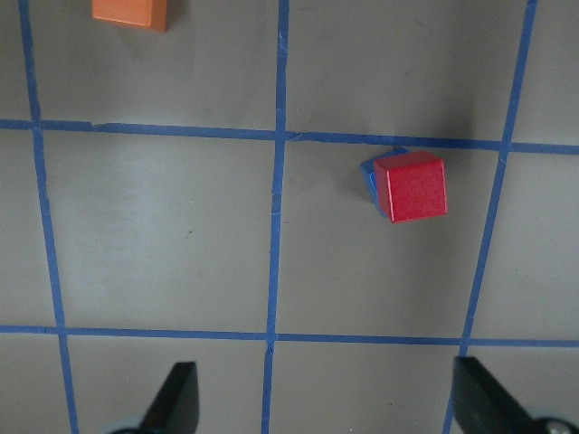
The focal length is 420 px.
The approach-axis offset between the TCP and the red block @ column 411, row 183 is 20cm.
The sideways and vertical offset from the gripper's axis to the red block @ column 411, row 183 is 9cm right and 6cm up.
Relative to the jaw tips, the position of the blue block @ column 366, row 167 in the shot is higher.
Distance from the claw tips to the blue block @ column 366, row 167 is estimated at 29cm.
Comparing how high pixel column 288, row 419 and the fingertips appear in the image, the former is lower.
